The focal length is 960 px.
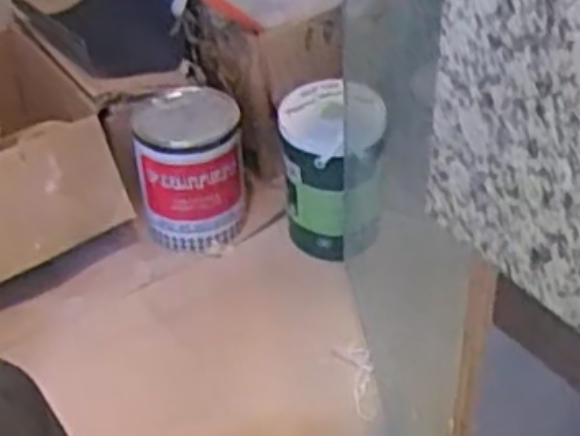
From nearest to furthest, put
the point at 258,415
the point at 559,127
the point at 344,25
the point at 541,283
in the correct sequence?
the point at 559,127
the point at 541,283
the point at 258,415
the point at 344,25

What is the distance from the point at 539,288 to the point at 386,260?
1102mm

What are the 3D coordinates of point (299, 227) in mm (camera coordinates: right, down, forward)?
(15, 16, 1508)

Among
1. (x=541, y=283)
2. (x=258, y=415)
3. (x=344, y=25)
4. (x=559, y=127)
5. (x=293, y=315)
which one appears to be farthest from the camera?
(x=344, y=25)

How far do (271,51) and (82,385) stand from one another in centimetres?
58.1

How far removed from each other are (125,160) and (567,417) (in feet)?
3.013

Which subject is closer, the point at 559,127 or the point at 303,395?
the point at 559,127

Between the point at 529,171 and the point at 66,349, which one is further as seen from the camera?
the point at 66,349

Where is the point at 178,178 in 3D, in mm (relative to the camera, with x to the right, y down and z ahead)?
(-174, -61, 1486)

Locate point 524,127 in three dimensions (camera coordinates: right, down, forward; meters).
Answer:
(0.103, -0.040, 0.427)

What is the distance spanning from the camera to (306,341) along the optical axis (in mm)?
1379

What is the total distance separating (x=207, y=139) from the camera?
4.763 feet

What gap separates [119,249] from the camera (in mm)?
1529

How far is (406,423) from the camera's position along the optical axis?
3.930 ft

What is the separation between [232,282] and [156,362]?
202 mm

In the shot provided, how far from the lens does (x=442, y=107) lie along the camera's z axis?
0.473m

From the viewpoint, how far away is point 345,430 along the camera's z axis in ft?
4.016

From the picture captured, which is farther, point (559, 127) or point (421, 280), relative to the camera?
point (421, 280)

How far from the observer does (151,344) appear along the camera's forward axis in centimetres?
138.0

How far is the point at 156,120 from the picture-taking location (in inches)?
59.45

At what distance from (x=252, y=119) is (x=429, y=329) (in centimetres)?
47.6

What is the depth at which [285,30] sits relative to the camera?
61.09 inches

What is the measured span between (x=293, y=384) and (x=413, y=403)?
184 millimetres
